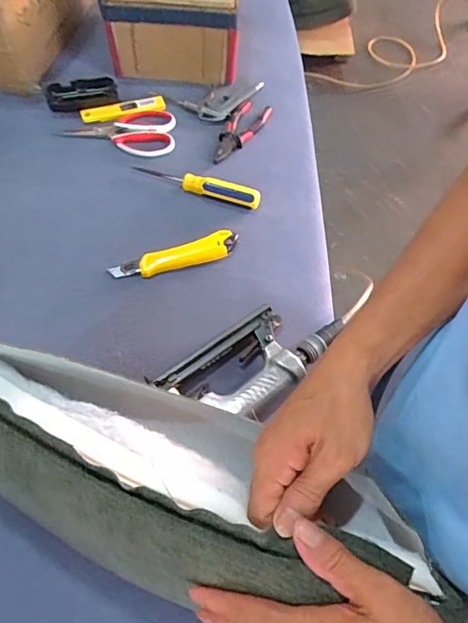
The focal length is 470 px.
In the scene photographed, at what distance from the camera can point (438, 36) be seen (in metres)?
2.074

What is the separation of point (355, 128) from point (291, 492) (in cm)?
187.8

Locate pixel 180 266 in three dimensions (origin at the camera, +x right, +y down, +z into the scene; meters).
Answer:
(-0.072, -0.061, 0.632)

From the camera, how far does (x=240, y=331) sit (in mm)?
573

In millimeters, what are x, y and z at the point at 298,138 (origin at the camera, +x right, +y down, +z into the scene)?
(107, -288, 785)

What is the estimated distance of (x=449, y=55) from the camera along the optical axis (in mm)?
2042

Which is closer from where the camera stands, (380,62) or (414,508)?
(414,508)

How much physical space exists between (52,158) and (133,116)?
14.8 centimetres

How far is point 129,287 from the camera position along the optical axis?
617mm

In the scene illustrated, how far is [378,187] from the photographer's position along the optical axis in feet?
5.853

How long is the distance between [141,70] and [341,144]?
1214 mm

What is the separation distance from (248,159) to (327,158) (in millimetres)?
1185

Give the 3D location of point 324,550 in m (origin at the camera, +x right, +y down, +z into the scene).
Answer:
(0.055, 0.145, 0.287)

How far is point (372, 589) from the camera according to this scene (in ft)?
0.877

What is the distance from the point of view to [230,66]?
2.580 feet

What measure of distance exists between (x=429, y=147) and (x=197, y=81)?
4.404ft

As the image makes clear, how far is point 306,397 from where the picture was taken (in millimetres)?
316

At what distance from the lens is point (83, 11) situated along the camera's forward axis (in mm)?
885

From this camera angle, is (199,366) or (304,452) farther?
(199,366)

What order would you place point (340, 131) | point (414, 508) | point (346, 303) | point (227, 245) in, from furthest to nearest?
point (340, 131) → point (346, 303) → point (227, 245) → point (414, 508)

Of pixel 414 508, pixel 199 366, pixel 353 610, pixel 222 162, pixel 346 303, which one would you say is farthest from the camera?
pixel 346 303

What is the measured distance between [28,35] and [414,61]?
1819mm

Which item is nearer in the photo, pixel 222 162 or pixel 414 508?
pixel 414 508
